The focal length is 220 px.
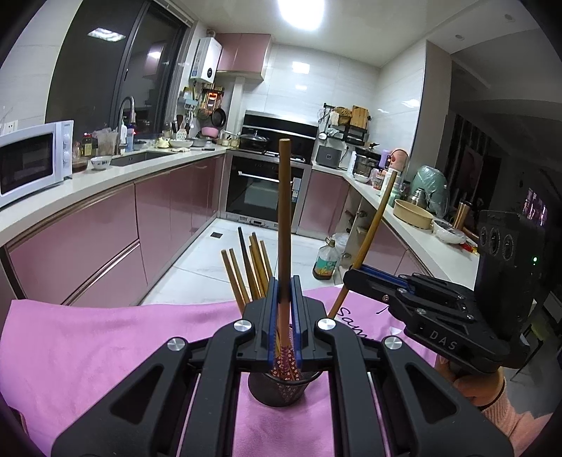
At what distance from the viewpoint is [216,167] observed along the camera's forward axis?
1.929 m

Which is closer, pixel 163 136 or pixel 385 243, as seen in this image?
pixel 385 243

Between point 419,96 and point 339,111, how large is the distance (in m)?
1.098

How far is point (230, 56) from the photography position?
177.9cm

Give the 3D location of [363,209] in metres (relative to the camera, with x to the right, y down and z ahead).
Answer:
(0.587, -0.130, 1.472)

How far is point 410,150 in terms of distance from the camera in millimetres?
1271

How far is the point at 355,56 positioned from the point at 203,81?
1709 mm

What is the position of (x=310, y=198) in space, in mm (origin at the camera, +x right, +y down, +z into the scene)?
(290, -286, 2137)

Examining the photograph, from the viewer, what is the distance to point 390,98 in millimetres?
1635

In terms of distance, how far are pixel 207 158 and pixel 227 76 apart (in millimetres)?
1252

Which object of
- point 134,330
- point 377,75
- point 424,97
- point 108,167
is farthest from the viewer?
point 377,75

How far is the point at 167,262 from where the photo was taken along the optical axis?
1311 millimetres

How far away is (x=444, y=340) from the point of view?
94 mm

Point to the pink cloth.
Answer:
(87, 344)

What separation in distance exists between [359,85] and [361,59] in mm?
352

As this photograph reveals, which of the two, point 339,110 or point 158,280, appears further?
point 339,110

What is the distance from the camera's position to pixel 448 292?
0.156 metres

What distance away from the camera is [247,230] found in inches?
85.61
